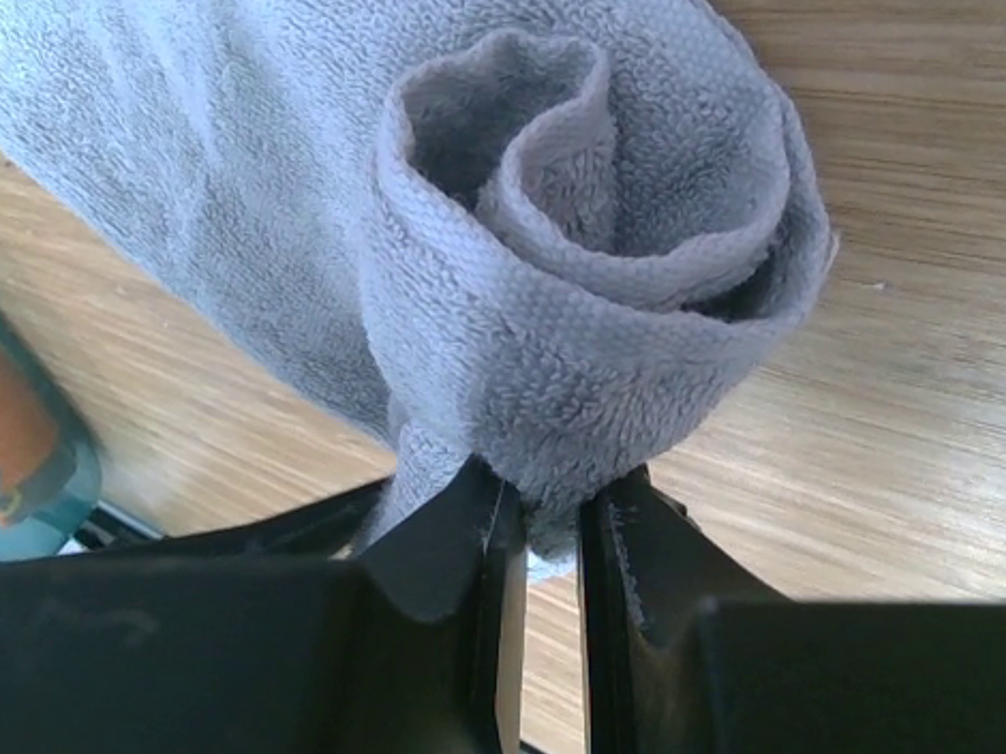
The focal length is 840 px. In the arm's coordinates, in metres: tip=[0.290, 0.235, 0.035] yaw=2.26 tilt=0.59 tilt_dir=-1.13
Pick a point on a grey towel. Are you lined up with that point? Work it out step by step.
Grey towel: pixel (360, 73)
Spot straight below the gripper: (619, 358)
Error right in the image: about -0.043 m
Error up in the image: about 0.053 m
Image right, in the arm's axes = (cos(yaw), sin(yaw)) = (cos(2.26), sin(2.26)) = (-0.636, 0.772)
Image up, in the arm's axes = (-sin(yaw), cos(yaw)) = (-0.772, -0.636)
Move = error right * image right + error up * image up = -0.043 * (-0.636, 0.772) + 0.053 * (-0.772, -0.636) = (-0.014, -0.067) m
Goal = tip + move = (0.290, 0.235) + (-0.014, -0.067) = (0.276, 0.168) m
Length of the move = sqrt((-0.014)^2 + (-0.067)^2) = 0.068 m
Lined up (within 0.02 m)? 0.068 >= 0.02, so no
